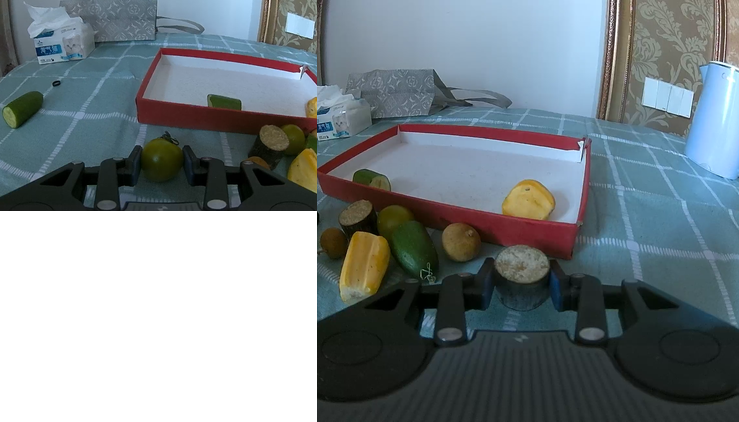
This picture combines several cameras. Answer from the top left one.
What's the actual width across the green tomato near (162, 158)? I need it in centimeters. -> 3.2 cm
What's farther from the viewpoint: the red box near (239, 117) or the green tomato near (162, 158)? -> the red box
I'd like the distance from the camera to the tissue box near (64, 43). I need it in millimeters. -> 365 mm
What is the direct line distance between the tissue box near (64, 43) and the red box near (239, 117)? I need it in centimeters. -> 38.2 cm
